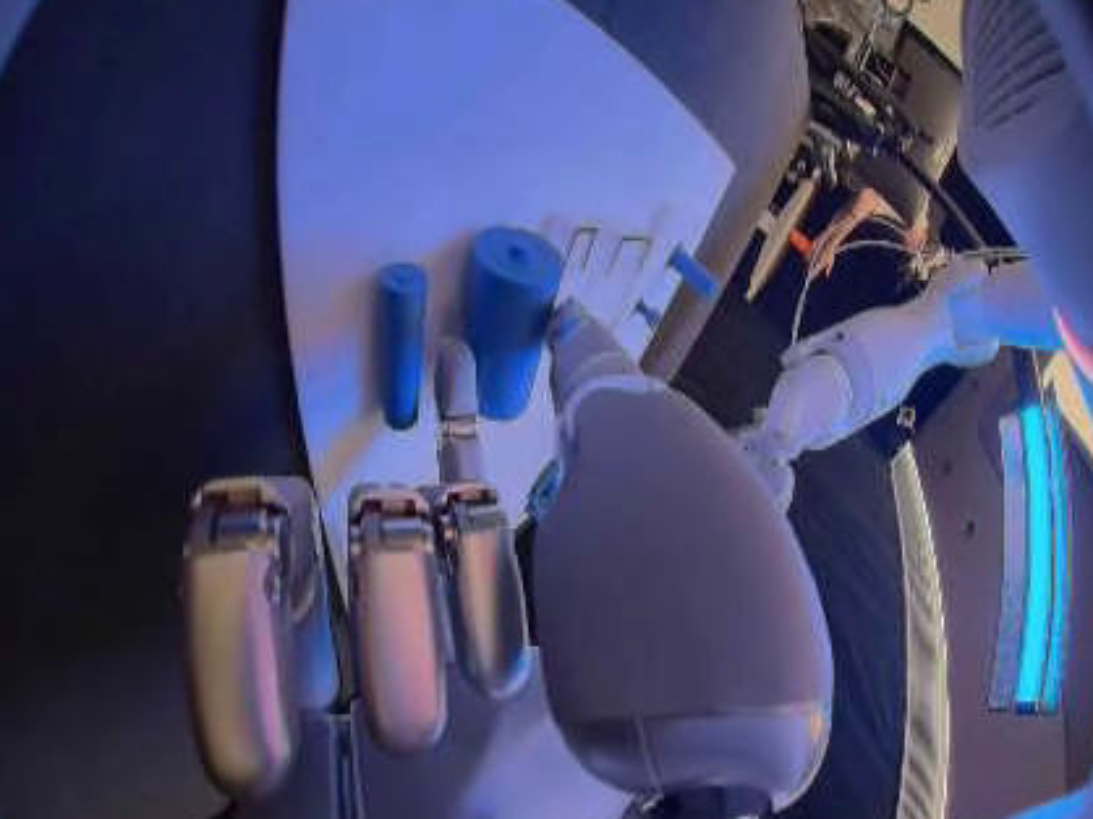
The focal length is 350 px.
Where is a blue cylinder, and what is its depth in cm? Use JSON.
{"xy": [401, 286], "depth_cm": 9.5}
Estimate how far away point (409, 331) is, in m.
0.103
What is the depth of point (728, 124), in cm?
21.4
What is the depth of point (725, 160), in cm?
25.4
